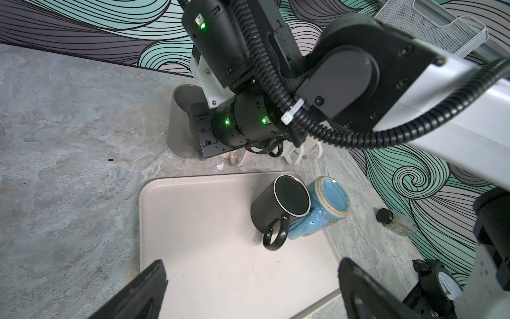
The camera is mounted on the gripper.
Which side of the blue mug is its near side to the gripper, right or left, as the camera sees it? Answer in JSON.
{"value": "left"}

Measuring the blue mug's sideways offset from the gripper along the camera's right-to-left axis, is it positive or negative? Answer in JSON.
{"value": "negative"}

